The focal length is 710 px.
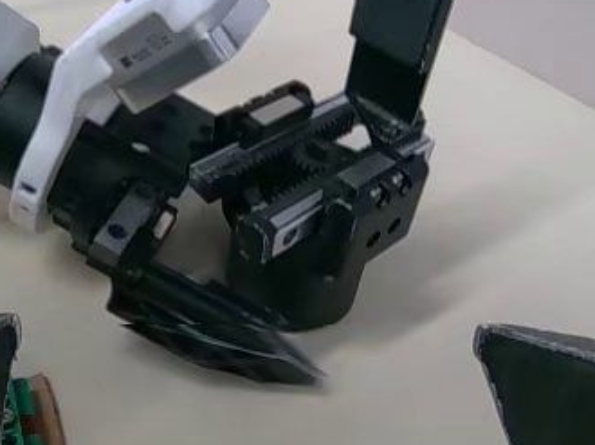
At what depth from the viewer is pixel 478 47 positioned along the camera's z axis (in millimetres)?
391

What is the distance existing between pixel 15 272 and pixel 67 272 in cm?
1.9

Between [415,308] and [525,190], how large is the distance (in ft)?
0.285

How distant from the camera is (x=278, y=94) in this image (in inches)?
9.06

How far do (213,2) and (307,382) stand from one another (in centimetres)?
11.7

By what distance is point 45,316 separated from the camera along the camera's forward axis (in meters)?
0.230

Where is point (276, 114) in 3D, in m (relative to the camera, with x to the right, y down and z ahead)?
(-0.006, -0.033, 0.222)

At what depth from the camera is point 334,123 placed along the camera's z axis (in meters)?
0.230

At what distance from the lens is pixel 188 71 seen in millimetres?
193

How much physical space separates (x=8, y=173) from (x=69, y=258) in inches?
1.59

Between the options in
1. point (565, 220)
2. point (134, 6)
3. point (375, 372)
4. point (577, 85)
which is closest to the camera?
point (134, 6)

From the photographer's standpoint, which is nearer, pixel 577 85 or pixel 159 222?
pixel 159 222

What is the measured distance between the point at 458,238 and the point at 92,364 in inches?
5.72

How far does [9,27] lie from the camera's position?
0.733ft

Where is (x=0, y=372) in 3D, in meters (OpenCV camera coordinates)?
(-0.039, 0.020, 0.089)

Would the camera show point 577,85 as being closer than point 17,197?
No

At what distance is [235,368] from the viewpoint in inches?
8.68

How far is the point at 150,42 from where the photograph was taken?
0.610ft

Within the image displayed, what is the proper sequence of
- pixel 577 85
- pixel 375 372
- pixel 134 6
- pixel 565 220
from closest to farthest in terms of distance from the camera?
pixel 134 6, pixel 375 372, pixel 565 220, pixel 577 85

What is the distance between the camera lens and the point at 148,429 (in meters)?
0.205

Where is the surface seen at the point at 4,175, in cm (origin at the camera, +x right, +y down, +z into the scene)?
(-9.7, -1.6, 22.8)

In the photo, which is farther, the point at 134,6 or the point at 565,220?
the point at 565,220

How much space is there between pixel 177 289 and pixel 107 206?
0.109 feet
